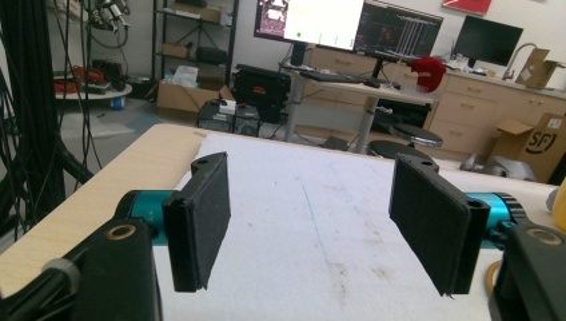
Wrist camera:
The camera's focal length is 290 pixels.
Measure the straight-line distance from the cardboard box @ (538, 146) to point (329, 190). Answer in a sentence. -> The 3D distance between the cardboard box @ (538, 146) and point (329, 190) comes to 10.9 ft.
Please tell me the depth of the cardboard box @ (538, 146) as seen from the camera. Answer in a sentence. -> From the viewpoint of this photo, the cardboard box @ (538, 146) is 8.9 ft away.
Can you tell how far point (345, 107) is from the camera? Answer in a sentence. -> Point (345, 107) is at a depth of 8.8 ft.
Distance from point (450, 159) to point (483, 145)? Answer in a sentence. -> The real-world distance between point (483, 145) and point (450, 159) is approximately 1.2 ft.
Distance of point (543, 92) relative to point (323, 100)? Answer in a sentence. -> The Euclidean distance from point (323, 100) to point (543, 92) measures 7.2 ft.
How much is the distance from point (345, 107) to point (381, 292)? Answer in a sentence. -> The distance of point (345, 107) from point (381, 292) is about 8.4 ft.
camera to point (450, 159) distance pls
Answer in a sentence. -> Point (450, 159) appears at a camera distance of 10.0 ft.
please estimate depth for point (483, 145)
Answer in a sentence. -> The image puts point (483, 145) at a depth of 9.8 ft.
